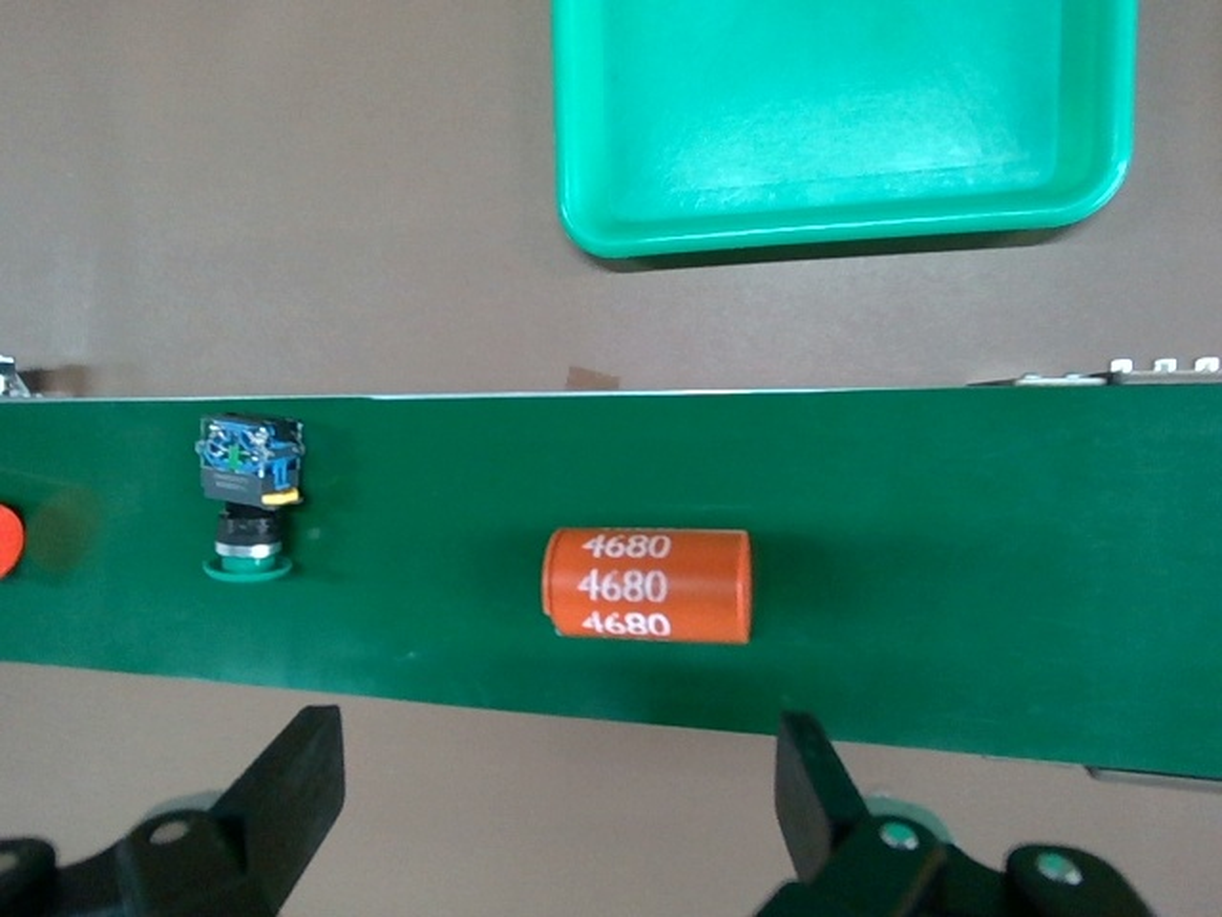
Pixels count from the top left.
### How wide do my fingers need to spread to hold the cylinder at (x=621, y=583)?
1.5 inches wide.

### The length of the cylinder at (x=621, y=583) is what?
Estimated 3.0 inches.

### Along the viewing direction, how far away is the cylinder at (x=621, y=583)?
It's about 10.4 inches away.

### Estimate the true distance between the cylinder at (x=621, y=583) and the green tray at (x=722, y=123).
roughly 9.5 inches

